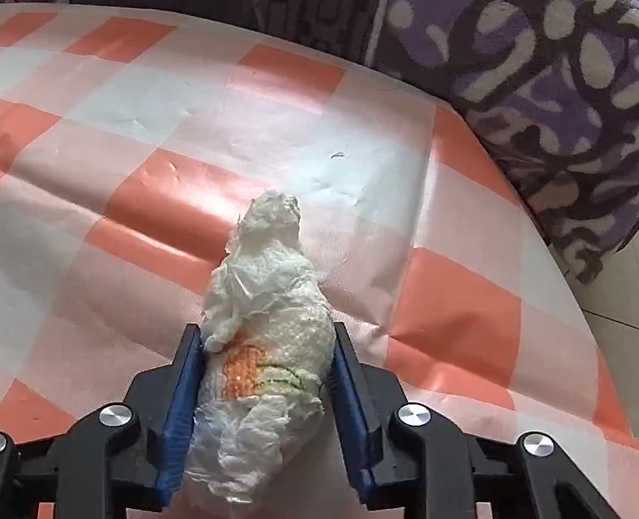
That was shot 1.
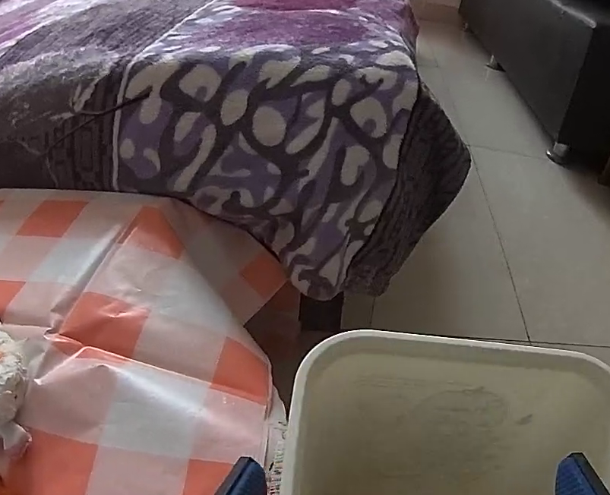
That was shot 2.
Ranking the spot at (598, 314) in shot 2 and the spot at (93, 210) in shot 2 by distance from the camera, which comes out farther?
spot at (598, 314) in shot 2
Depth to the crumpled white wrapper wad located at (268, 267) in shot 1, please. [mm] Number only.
109
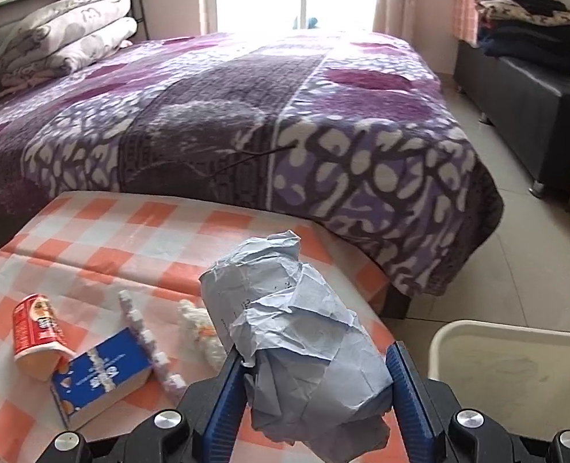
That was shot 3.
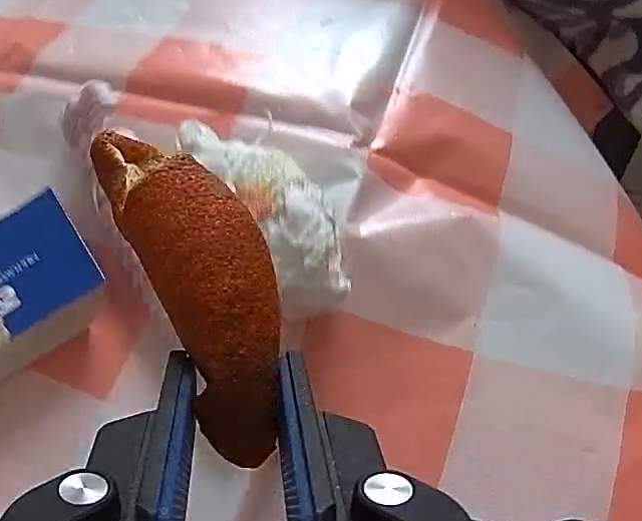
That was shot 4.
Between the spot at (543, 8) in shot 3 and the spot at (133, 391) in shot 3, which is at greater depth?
spot at (543, 8) in shot 3
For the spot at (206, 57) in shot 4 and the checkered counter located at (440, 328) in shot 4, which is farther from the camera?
spot at (206, 57) in shot 4
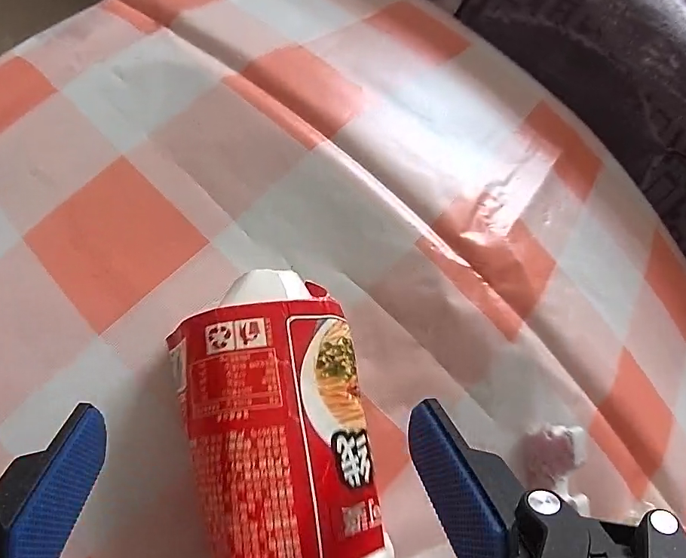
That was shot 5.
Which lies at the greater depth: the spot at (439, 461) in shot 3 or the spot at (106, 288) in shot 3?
spot at (106, 288) in shot 3
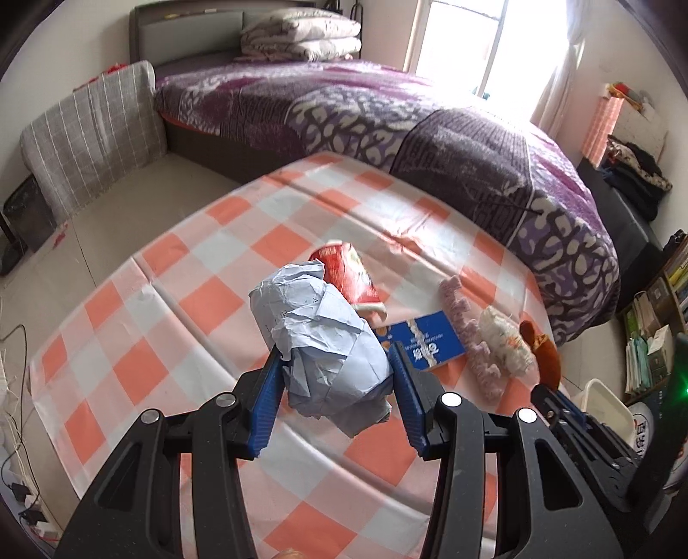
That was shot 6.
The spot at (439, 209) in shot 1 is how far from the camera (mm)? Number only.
179
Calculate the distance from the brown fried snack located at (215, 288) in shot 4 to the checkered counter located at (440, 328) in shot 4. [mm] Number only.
110
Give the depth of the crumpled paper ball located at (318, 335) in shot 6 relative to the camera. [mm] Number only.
105
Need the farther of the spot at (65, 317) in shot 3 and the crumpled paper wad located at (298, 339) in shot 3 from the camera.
spot at (65, 317) in shot 3
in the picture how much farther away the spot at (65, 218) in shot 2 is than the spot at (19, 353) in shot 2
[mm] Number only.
136
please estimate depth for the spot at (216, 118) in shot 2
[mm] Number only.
414
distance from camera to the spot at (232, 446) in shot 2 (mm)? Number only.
232
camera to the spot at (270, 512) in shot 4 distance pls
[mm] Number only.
176
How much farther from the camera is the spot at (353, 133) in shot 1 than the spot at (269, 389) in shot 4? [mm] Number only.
79
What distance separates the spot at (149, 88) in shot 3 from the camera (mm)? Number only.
689
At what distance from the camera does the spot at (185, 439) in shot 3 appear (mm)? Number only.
69
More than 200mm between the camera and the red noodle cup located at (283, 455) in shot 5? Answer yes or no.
no
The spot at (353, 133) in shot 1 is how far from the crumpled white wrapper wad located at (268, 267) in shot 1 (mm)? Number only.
110
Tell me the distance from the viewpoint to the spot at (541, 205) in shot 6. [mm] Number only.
360
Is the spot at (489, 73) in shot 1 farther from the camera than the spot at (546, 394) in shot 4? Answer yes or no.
yes
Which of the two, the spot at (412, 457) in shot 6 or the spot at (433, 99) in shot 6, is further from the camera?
spot at (433, 99) in shot 6
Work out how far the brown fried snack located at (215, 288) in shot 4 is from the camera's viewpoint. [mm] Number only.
114
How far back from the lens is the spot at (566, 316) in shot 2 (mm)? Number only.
651
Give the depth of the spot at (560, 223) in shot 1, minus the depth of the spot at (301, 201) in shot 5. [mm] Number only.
104
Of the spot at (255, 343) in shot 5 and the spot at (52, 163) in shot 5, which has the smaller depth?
spot at (255, 343) in shot 5
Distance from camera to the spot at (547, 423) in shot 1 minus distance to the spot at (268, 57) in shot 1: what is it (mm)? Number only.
-82
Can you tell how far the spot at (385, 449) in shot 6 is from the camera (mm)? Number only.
196
